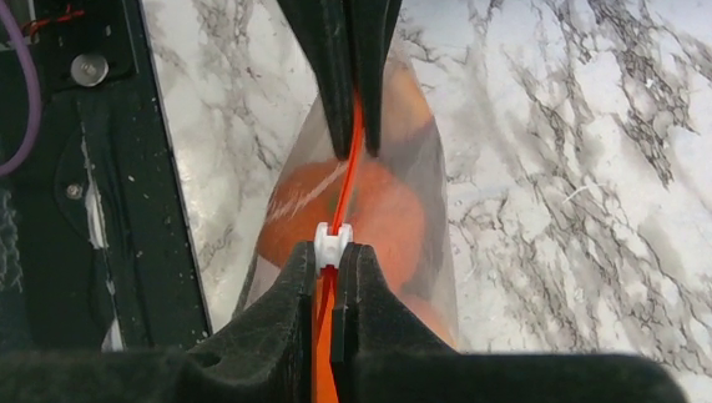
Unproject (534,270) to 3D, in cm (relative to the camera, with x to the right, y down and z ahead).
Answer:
(13.8, 5.3, 41.8)

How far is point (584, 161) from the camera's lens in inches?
17.20

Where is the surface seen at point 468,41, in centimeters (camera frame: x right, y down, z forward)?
(9.6, -13.7, 45.7)

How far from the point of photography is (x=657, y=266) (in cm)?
42.1

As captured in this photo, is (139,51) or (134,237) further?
(139,51)

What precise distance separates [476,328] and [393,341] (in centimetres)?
34.6

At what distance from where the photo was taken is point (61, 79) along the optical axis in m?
0.437

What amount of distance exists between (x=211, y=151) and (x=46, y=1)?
0.189m

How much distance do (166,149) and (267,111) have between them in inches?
3.38

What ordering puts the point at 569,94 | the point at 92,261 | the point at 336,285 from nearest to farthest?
1. the point at 336,285
2. the point at 92,261
3. the point at 569,94

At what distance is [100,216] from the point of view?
0.419 metres

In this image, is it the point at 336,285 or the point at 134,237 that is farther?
the point at 134,237

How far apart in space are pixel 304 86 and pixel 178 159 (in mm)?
117

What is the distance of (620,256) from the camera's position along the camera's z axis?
0.422 m

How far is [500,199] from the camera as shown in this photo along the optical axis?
429 millimetres

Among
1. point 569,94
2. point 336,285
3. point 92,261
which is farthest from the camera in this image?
point 569,94

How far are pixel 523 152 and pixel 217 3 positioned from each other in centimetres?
28.7

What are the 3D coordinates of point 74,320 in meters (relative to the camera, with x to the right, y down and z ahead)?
(-0.208, 0.087, 0.401)

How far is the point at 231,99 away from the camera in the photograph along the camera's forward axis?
0.442 metres

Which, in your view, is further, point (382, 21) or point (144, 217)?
point (144, 217)

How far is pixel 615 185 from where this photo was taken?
0.433 meters

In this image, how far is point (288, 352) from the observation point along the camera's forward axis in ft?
0.256

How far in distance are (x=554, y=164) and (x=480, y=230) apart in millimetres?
83
